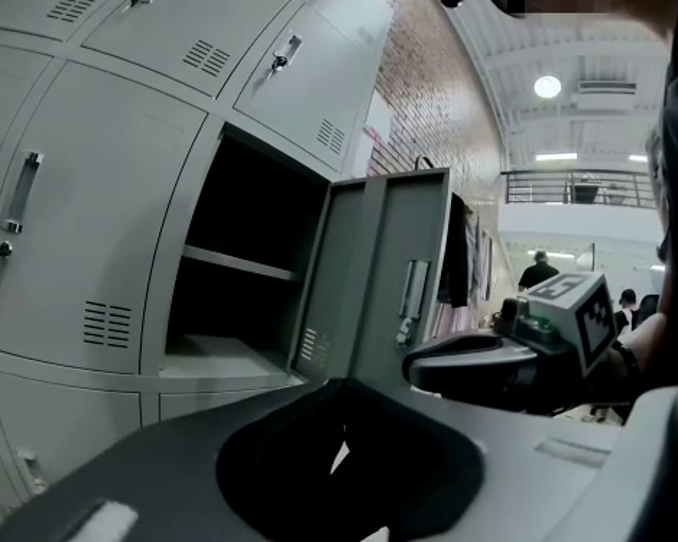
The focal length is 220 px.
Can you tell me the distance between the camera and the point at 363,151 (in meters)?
1.159

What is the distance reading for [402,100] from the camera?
1438 millimetres

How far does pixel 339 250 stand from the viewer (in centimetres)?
43.3

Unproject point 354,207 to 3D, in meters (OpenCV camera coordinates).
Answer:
(0.031, -0.128, 0.429)

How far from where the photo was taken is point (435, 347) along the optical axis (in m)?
0.161

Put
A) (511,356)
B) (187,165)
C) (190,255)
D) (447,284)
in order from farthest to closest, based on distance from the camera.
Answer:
(447,284) > (190,255) > (187,165) > (511,356)

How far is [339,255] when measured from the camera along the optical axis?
16.95 inches

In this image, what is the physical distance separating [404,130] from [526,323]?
1.747 m

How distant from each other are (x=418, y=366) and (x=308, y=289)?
33.8cm

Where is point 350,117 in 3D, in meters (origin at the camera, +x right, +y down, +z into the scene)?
(0.025, -0.393, 0.496)

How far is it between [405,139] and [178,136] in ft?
5.322

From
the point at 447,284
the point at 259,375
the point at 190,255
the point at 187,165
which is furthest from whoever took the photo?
the point at 447,284

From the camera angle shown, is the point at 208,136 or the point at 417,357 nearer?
the point at 417,357

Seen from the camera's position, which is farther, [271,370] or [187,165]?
[271,370]

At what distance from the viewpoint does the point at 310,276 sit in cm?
46.0

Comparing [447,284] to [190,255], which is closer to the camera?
[190,255]

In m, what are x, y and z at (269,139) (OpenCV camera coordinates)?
(-0.130, -0.244, 0.366)

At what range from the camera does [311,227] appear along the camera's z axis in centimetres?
50.6

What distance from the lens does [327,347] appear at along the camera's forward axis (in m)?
0.403

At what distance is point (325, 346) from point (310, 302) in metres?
0.099

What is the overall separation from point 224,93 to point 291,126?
0.140 metres

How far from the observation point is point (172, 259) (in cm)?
28.3

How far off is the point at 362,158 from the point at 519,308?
3.920 feet
